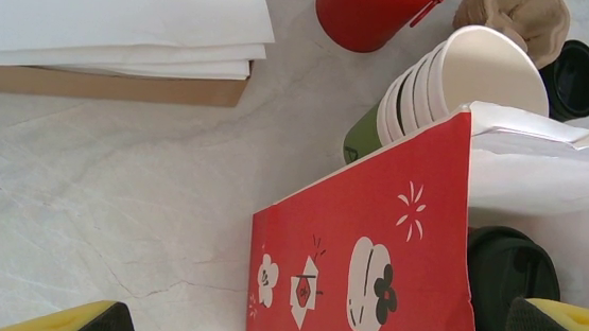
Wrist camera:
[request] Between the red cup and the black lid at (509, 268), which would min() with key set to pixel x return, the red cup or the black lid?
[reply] The red cup
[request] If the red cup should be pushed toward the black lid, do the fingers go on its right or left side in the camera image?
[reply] Left
